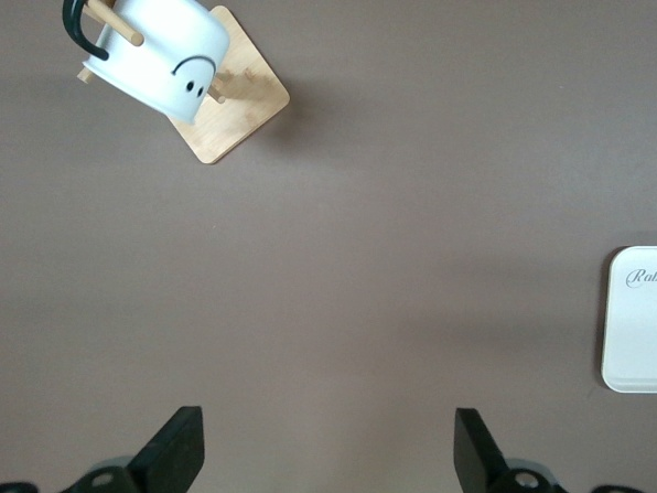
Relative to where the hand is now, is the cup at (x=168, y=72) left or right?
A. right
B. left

B. left

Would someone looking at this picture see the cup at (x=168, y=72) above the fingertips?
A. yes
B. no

A. yes

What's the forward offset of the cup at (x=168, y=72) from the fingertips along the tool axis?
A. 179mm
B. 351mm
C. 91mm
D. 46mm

A. 179mm

